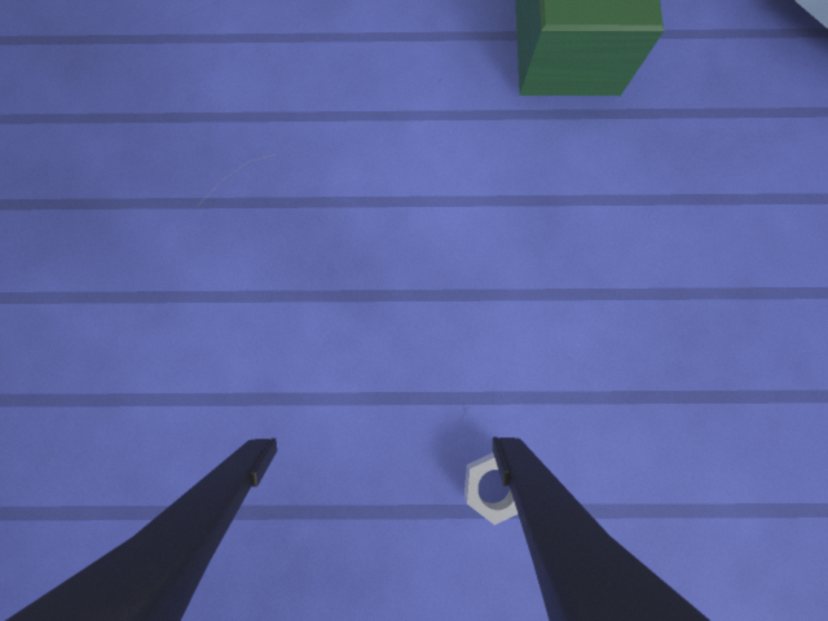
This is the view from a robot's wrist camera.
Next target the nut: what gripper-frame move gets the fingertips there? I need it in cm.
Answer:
right 2.8 / down 2.9 / forward 1.5
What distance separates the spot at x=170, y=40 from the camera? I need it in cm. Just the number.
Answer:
19.5
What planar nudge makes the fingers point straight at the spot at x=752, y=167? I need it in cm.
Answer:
right 14.8 / up 8.1
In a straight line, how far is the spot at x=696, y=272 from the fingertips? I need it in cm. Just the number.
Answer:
13.9
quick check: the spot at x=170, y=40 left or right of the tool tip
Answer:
left
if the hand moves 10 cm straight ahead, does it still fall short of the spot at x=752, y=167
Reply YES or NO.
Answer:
NO.
